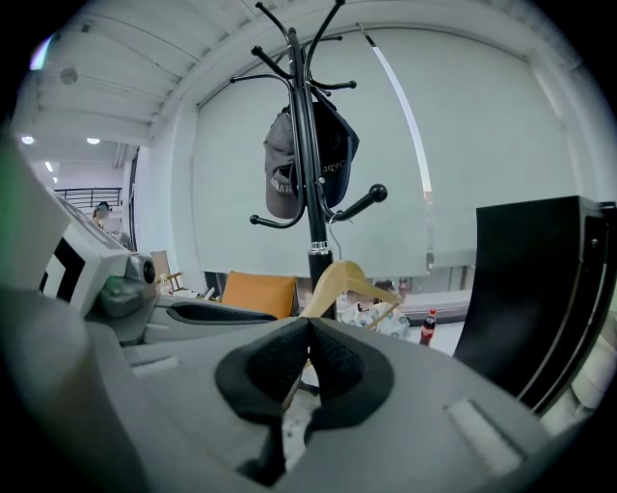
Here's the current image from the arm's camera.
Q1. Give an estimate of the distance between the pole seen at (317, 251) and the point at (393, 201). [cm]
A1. 54.7cm

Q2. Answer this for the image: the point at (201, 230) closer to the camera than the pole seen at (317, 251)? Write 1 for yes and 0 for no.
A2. 0

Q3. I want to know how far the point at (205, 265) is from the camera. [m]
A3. 1.152m from the camera.

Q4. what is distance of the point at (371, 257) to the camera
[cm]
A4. Estimated at 66.9cm.

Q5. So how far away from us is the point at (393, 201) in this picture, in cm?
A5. I'd estimate 60.3cm.

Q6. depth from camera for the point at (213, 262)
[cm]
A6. Somewhere near 109.9cm.

